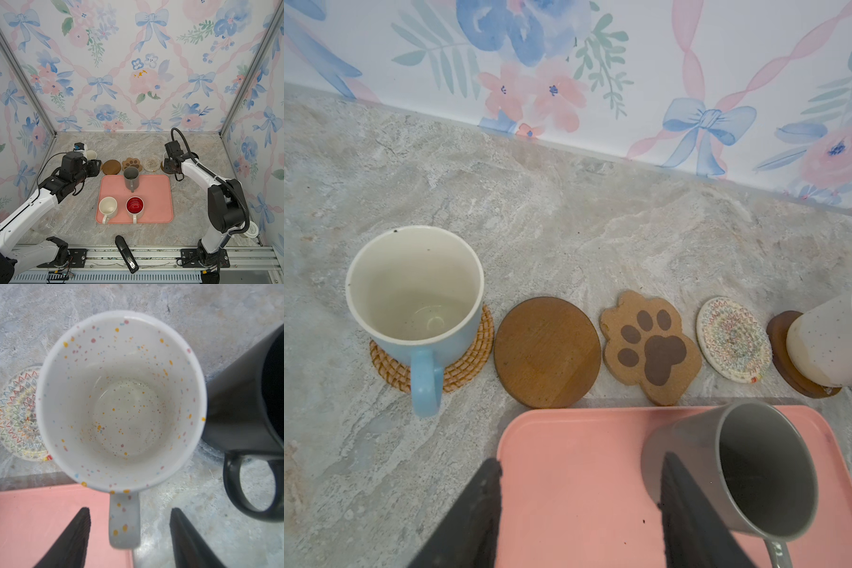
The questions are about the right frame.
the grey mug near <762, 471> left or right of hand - Right.
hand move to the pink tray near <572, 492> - Left by 0.1 centimeters, down by 18.2 centimeters, forward by 11.3 centimeters.
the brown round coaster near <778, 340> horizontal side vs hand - Right.
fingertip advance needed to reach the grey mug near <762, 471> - 10.6 centimeters.
